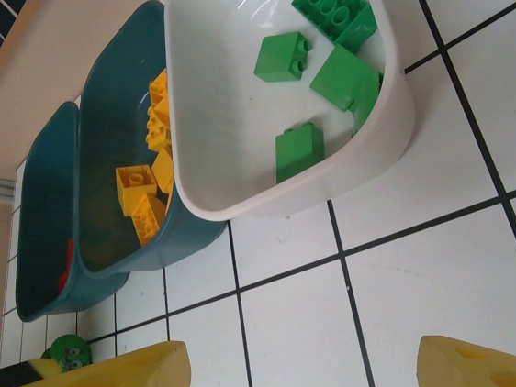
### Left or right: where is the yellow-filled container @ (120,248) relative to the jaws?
left

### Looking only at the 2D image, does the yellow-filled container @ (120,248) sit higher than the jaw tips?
yes

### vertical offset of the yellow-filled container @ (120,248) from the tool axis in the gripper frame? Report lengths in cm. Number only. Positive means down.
11.2

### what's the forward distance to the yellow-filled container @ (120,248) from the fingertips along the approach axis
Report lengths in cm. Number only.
24.4

